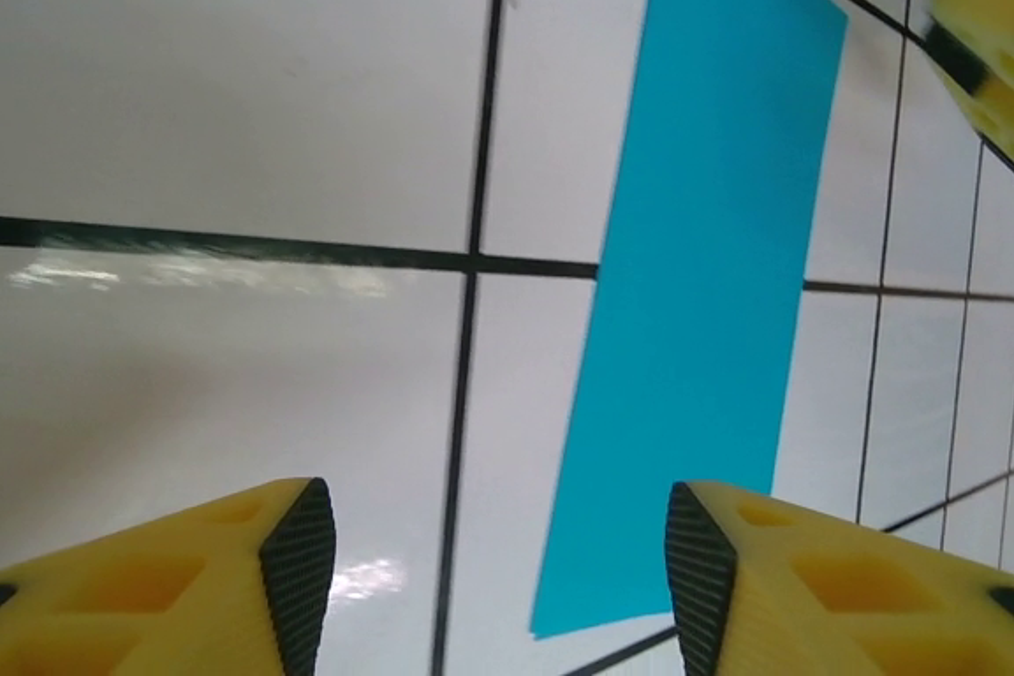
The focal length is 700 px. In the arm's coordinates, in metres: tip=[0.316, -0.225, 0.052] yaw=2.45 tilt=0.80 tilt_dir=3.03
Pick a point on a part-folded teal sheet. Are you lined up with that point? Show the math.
Part-folded teal sheet: at (690, 337)
Spot straight below the gripper: (345, 435)
Gap right in the image ≈ 0.104 m
Gap up in the image ≈ 0.007 m
Image right, in the arm's axes = (cos(yaw), sin(yaw)) = (cos(2.45), sin(2.45)) = (-0.770, 0.638)
Image up, in the arm's axes = (-sin(yaw), cos(yaw)) = (-0.638, -0.770)
Move = gap right × image right + gap up × image up = 0.104 × (-0.770, 0.638) + 0.007 × (-0.638, -0.770) = (-0.085, 0.061) m
New position = tip + move = (0.316, -0.225) + (-0.085, 0.061) = (0.231, -0.164) m
Distance to move = √((-0.085)² + 0.061²) = 0.105 m
Lined up (within 0.02 m)? 0.105 ≥ 0.02, so no
